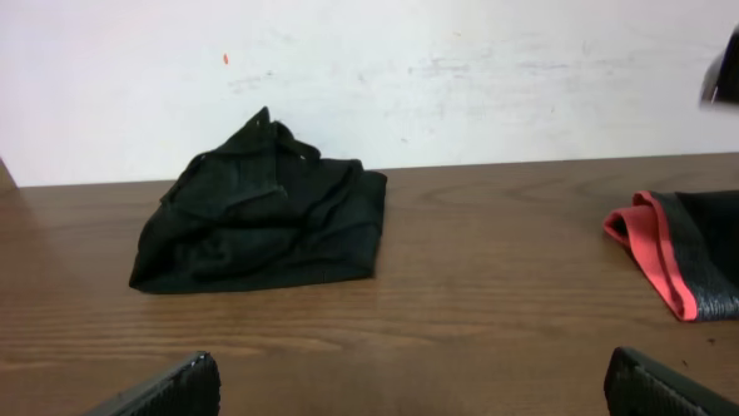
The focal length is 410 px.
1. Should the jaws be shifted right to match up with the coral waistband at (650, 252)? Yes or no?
Yes.
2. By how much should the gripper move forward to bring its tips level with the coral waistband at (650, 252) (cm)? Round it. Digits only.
27
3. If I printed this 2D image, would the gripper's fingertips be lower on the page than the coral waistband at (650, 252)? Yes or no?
Yes.
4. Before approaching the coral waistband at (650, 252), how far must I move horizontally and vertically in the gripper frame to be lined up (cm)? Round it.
right: 24 / down: 12
